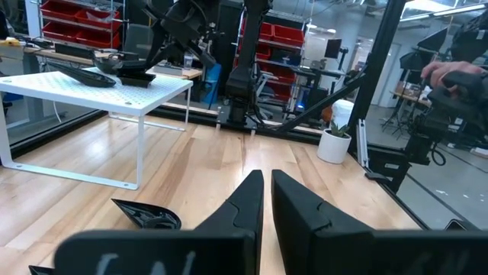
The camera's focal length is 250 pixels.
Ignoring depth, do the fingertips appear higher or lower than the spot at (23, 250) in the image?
Higher
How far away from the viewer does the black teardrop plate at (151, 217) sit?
32.1cm
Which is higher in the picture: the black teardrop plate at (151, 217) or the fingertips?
The fingertips
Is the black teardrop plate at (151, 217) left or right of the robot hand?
Left
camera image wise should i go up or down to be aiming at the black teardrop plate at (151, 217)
Down
